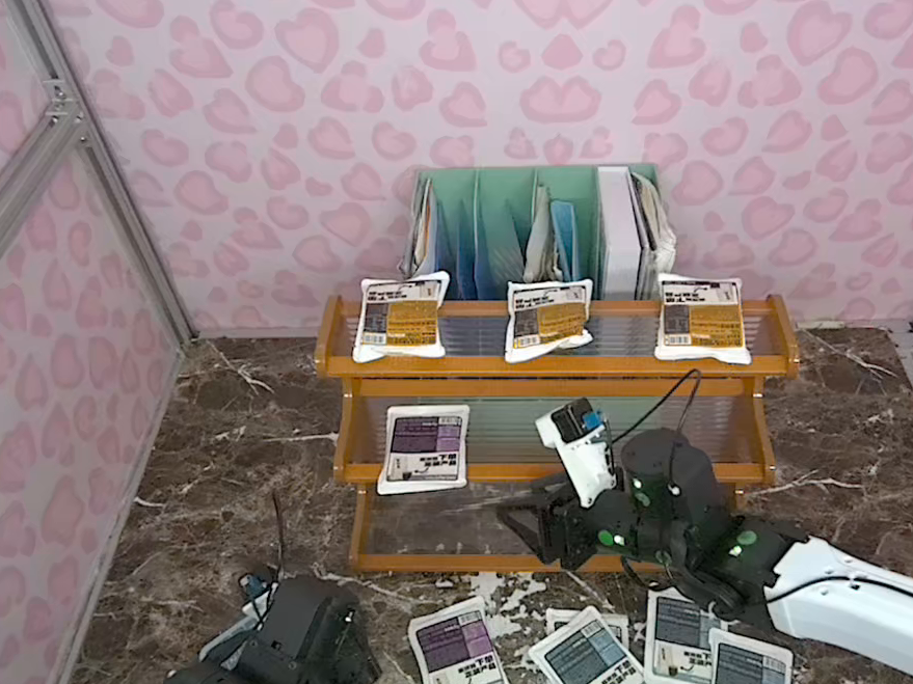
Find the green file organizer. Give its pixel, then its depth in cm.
(610, 227), 97.6 cm
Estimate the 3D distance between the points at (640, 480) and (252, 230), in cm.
76.9
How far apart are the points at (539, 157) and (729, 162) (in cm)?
25.9
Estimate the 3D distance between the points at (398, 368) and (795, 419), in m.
0.621
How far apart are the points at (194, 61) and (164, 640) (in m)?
0.698
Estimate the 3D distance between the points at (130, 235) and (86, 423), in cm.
27.1
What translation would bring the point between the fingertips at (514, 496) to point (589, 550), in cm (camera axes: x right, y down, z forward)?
7.0, 4.2, -6.4
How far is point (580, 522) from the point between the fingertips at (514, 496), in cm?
10.4
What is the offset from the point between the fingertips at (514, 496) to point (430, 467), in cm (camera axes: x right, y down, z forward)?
-9.4, -2.2, 7.8
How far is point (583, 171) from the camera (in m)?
1.053
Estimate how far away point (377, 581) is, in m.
0.964
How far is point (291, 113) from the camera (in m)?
0.999
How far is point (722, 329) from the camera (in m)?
0.806
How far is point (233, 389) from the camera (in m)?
1.173
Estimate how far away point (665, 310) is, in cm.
82.7
